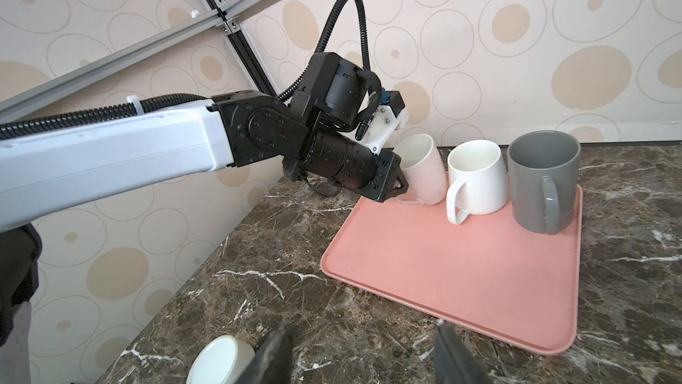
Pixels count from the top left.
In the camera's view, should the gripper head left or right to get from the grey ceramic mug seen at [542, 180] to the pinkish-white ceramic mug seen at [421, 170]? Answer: Left
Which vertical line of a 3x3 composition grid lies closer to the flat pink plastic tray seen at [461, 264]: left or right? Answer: Right
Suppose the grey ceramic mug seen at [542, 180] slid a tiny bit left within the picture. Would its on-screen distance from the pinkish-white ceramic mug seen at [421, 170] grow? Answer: No
